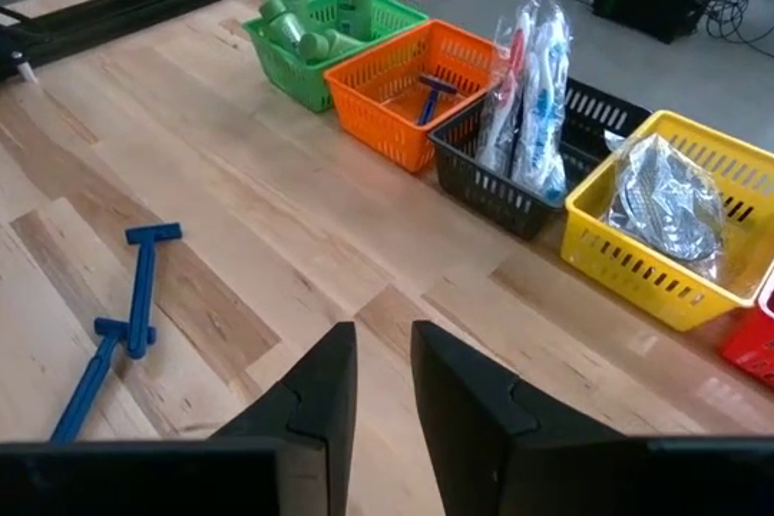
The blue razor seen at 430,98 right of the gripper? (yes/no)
yes

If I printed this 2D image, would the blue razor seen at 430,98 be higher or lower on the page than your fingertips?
higher

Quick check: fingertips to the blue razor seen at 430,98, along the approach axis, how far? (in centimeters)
38.3 cm

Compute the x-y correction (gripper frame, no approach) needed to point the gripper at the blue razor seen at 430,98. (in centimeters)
7.1 cm right and 4.2 cm up

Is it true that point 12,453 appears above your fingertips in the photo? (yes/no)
no

